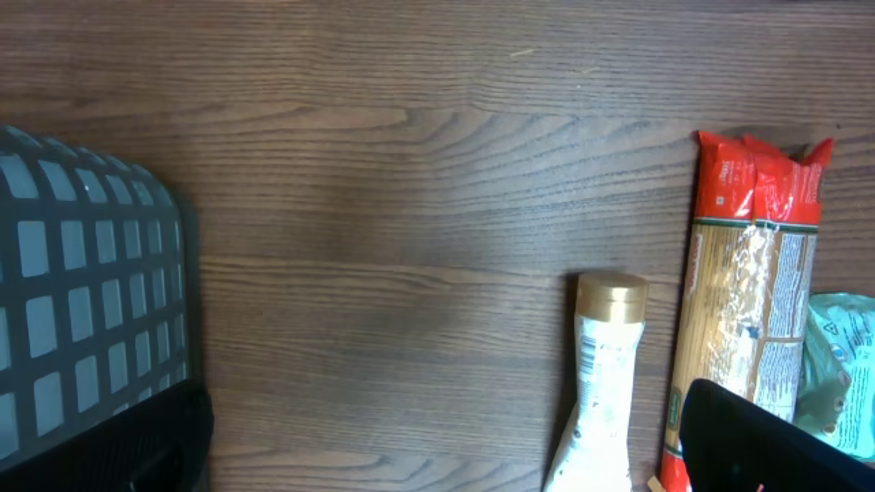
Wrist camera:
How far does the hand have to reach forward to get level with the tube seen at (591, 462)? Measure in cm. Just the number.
14.9
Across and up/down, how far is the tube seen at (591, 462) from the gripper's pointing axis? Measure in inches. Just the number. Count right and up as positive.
(+4.4, -8.3)
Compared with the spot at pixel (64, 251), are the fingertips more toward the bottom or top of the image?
bottom
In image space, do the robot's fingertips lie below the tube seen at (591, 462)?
no
